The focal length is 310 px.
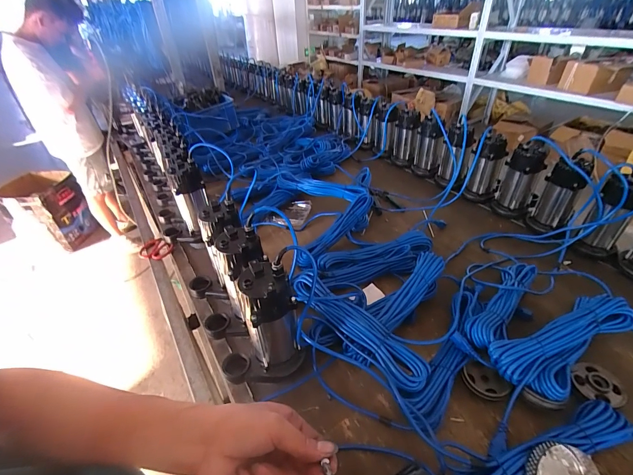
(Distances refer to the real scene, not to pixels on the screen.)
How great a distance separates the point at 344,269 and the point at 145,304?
5.549 ft

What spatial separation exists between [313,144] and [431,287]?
3.241 feet

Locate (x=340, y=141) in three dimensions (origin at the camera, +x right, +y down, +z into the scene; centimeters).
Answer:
(13.1, -51.9, 169.5)

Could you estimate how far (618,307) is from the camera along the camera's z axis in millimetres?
668

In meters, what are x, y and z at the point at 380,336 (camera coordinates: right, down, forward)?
(0.132, 0.204, 0.642)

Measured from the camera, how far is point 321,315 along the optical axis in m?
0.701

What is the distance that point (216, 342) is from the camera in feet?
2.447

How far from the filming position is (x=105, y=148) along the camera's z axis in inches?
83.36

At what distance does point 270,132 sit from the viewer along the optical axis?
1.829 meters

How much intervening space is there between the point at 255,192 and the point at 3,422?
3.401 ft

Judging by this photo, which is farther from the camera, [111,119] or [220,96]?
[111,119]

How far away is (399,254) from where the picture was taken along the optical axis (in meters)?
0.919

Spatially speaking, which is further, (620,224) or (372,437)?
(620,224)

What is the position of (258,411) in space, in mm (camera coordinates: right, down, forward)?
(-55, 167, 300)

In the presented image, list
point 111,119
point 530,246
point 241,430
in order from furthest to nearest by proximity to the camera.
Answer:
point 111,119, point 530,246, point 241,430

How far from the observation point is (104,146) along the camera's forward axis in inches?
82.92

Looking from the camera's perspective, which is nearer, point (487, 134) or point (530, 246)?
point (530, 246)

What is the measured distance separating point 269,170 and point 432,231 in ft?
2.497

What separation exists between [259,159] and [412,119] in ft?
2.408

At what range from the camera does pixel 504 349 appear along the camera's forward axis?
608mm

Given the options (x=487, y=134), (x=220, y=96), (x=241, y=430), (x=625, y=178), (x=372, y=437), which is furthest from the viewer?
(x=220, y=96)

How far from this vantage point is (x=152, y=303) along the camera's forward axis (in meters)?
2.055

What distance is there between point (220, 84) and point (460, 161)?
1.739m
